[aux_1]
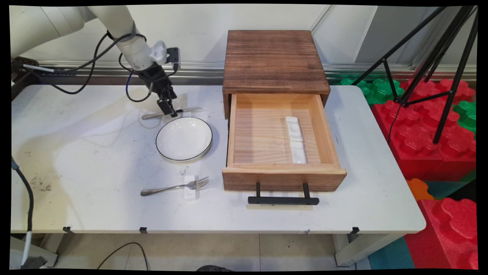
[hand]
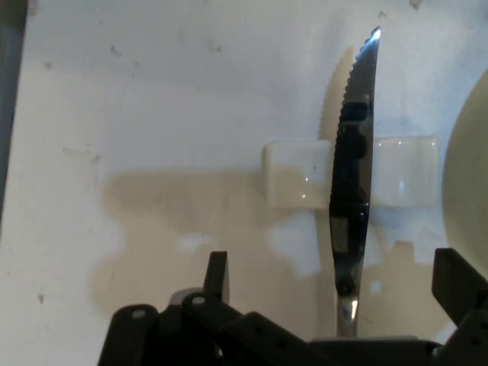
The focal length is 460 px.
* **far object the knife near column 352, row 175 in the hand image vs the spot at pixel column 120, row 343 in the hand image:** the knife near column 352, row 175 in the hand image
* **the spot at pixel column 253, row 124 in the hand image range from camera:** 22.6cm
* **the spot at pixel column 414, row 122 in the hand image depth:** 22.0cm
